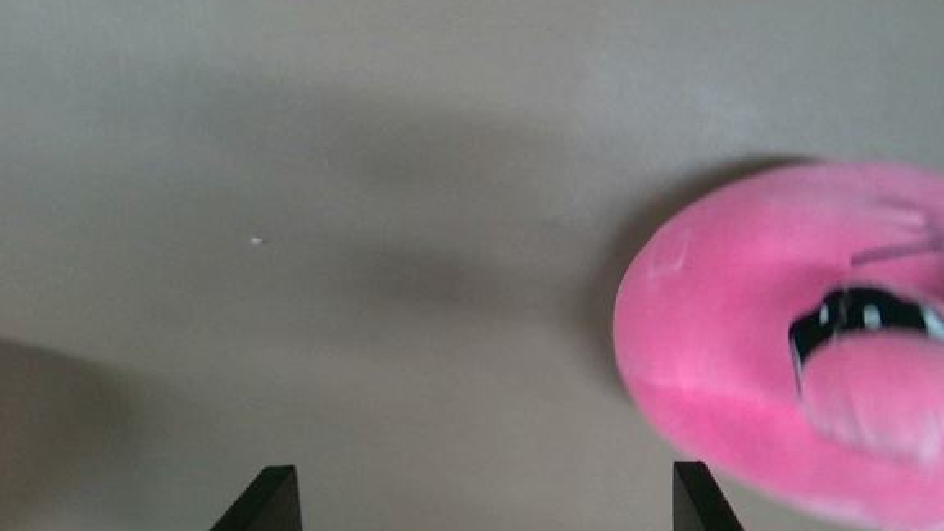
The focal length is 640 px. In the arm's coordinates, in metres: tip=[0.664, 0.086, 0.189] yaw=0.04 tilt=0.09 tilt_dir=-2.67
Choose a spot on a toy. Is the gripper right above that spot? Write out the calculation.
Toy: at (831, 331)
Going straight down, the gripper lands at: (533, 299)
Error right in the image ≈ 0.101 m
Error up in the image ≈ 0.027 m, ignoring height (the point only appears below the landing spot because of the viewpoint)
Image right, in the arm's axes = (cos(yaw), sin(yaw)) = (cos(0.04), sin(0.04)) = (0.999, 0.040)
Image up, in the arm's axes = (-sin(yaw), cos(yaw)) = (-0.040, 0.999)
Move = error right × image right + error up × image up = 0.101 × (0.999, 0.040) + 0.027 × (-0.040, 0.999) = (0.100, 0.031) m
New position = tip + move = (0.664, 0.086) + (0.100, 0.031) = (0.764, 0.117) m
Length of the move = √(0.100² + 0.031²) = 0.105 m
Lined up (within 0.02 m)? 0.105 ≥ 0.02, so no
